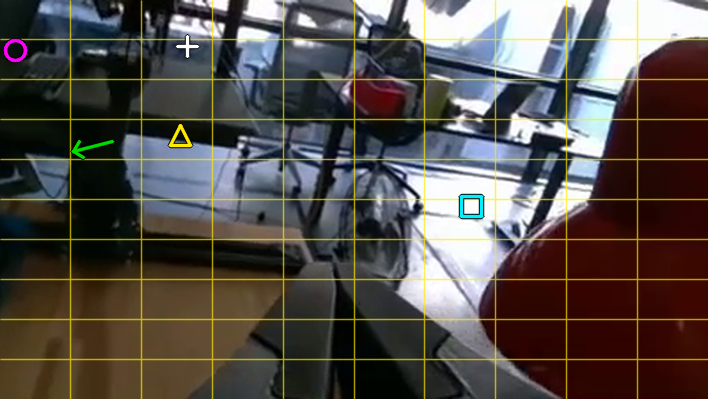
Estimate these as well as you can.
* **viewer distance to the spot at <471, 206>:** 4.34 meters
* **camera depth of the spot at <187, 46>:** 3.12 meters
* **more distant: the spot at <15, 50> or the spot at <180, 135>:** The spot at <15, 50>
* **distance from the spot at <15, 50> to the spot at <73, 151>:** 0.76 meters
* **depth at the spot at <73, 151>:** 1.19 meters
